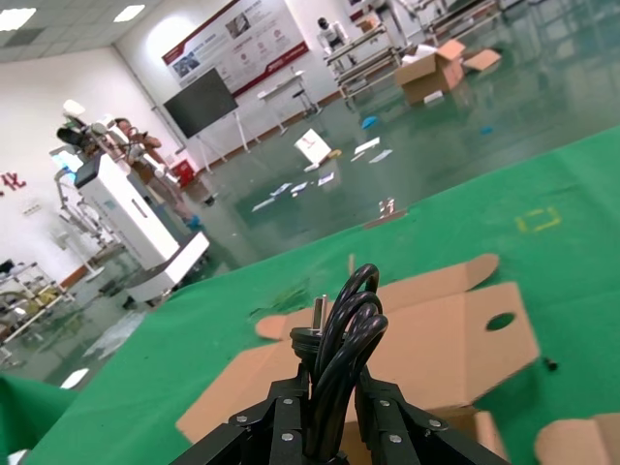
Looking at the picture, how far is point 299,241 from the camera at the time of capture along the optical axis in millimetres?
2783

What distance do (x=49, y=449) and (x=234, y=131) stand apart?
23.578ft

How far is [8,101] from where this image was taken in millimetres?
5595

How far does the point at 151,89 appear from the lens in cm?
710.2

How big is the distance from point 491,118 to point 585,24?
1.84 meters

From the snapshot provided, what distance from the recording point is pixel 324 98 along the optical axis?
6871 mm

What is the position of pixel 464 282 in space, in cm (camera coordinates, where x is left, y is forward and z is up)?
(-15.7, 39.0, -4.9)

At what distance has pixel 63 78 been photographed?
6.42 meters

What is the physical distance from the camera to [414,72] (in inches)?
148.85

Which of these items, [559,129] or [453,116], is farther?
[453,116]

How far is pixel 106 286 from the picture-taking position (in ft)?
14.96

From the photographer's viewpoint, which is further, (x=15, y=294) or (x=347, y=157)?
(x=15, y=294)

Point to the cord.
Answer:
(341,354)

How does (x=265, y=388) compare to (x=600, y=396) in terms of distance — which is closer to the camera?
(x=600, y=396)

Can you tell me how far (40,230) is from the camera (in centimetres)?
540.5

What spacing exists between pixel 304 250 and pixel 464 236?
11.48 inches

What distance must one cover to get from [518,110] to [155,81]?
6.44 m

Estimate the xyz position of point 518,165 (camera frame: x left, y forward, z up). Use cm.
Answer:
(-29.1, 53.0, 9.8)
